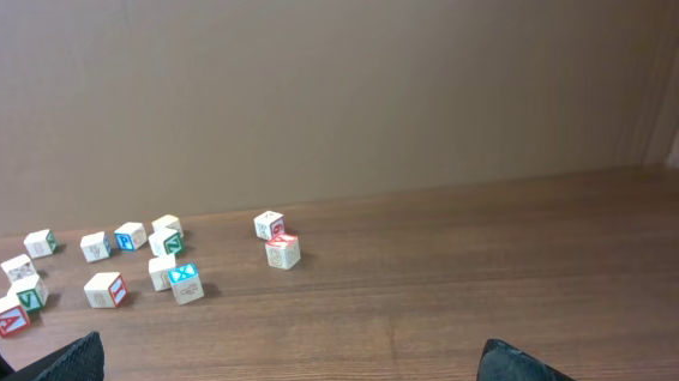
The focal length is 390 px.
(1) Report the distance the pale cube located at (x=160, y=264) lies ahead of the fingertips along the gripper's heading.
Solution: approximately 322 millimeters
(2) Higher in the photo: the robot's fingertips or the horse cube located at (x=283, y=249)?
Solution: the horse cube located at (x=283, y=249)
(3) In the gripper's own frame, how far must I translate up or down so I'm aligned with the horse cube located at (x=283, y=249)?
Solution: down by 156 millimeters
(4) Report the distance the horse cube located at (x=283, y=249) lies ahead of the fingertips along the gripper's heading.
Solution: approximately 328 millimeters
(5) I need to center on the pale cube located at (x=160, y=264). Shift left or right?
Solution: left
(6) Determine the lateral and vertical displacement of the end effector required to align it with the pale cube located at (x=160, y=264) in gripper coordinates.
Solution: left by 158 millimeters / down by 174 millimeters
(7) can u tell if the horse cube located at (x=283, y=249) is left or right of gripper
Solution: left
